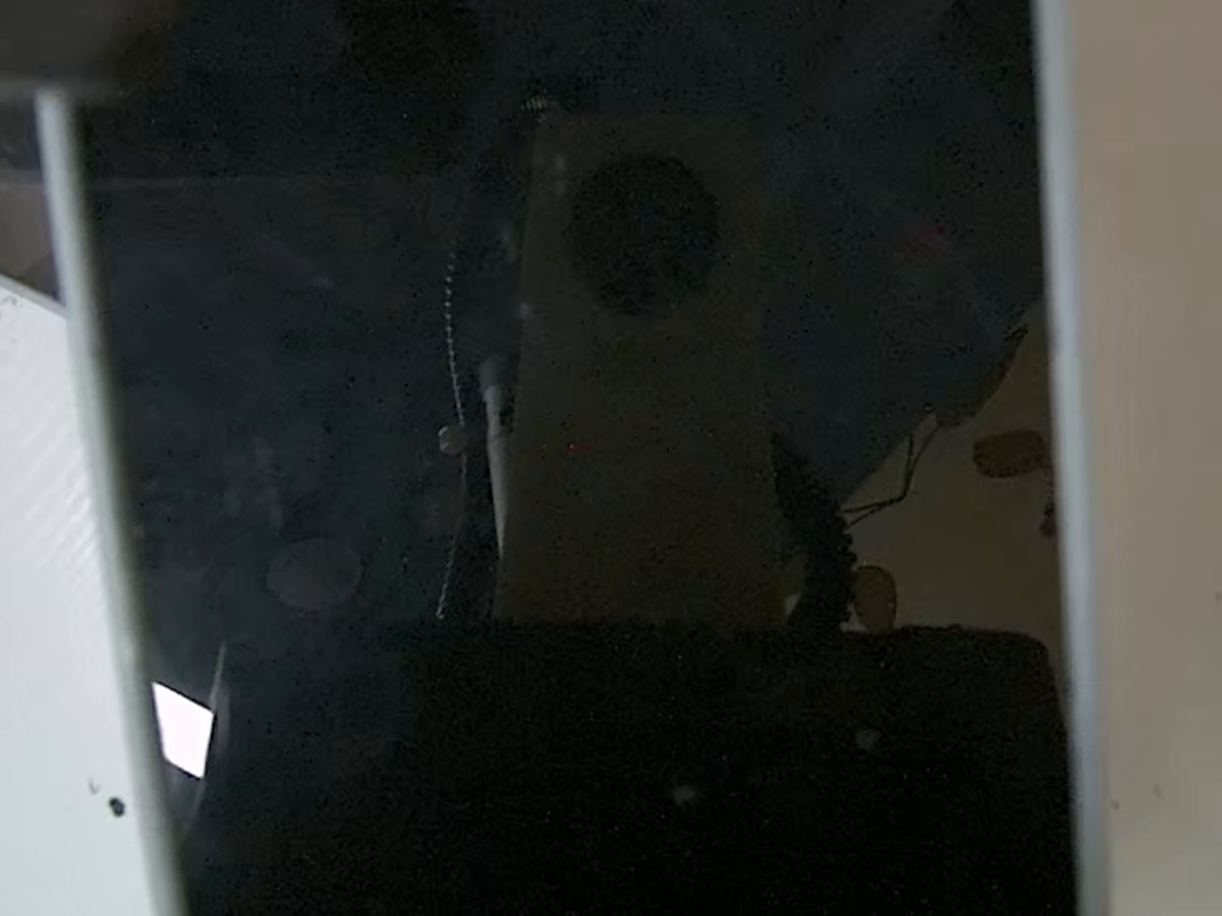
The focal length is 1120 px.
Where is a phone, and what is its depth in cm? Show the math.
Position in the image: (550, 503)
Edges: (121, 637), (1078, 587)
Size in pixels = √((1078 - 121)² + (637 - 587)²) = 958 px
Real size ≈ 7.3 cm
Depth = focal length × real size / size in pixels = 1120 × 7.3 / 958 = 8.5 cm
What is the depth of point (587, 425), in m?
0.086
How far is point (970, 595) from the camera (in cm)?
8.5
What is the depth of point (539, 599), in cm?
8.6
